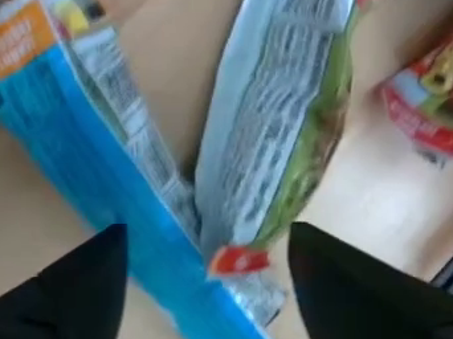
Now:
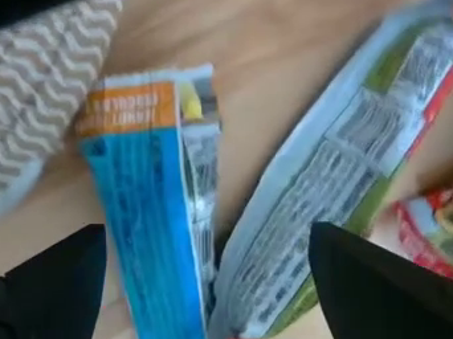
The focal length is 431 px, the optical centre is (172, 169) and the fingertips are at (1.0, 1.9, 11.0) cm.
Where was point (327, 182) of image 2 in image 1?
[287, 62]
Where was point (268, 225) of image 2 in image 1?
[237, 126]
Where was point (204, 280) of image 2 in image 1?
[176, 200]
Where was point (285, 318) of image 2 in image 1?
[275, 213]
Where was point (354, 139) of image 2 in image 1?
[299, 7]
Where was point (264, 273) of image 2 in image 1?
[241, 172]
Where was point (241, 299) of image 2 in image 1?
[224, 207]
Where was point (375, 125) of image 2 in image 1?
out of view
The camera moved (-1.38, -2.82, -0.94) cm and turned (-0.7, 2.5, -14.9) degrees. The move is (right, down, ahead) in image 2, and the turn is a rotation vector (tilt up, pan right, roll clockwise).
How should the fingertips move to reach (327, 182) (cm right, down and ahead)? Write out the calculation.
In image 1: (287, 62)
Lens distortion: small
Without the rotation = (287, 62) rotated by (0.7, -2.5, 14.9) degrees = (292, 88)
Shift in y = 88 - 182 = -94 px
Pixels from centre = 88 - 169 = -81 px
Depth = (focal length * move down - pixels from centre * move ahead) / shift = (431 * (-2.82) - (-81) * (-0.94)) / (-94) = (-1215.42 - 76.14) / (-94) = -1291.56 / (-94) = 13.7 cm
Right of the camera = (x - centre x) * depth / focal length = (327 - 172) * 13.7 / 431 = 4.9 cm
Down from the camera = (y - centre y) * depth / focal length = (182 - 169) * 13.7 / 431 = 0.4 cm
Offset = (right, down, depth) - fingertips = (4.9, 0.4, 13.7) - (1.0, 1.9, 11.0) = (3.9, -1.5, 2.7) cm
Between the fingers? no
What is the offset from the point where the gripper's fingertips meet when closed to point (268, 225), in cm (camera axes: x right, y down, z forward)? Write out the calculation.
In image 1: (237, 126)
Lens distortion: small
Without the rotation = (237, 126) rotated by (0.7, -2.5, 14.9) degrees = (228, 137)
Shift in y = 137 - 225 = -88 px
Pixels from centre = 137 - 169 = -32 px
Depth = (focal length * move down - pixels from centre * move ahead) / shift = (431 * (-2.82) - (-32) * (-0.94)) / (-88) = (-1215.42 - 30.08) / (-88) = -1245.5 / (-88) = 14.2 cm
Right of the camera = (x - centre x) * depth / focal length = (268 - 172) * 14.2 / 431 = 3.2 cm
Down from the camera = (y - centre y) * depth / focal length = (225 - 169) * 14.2 / 431 = 1.8 cm
Offset = (right, down, depth) - fingertips = (3.2, 1.8, 14.2) - (1.0, 1.9, 11.0) = (2.2, -0.1, 3.2) cm
Between the fingers? no
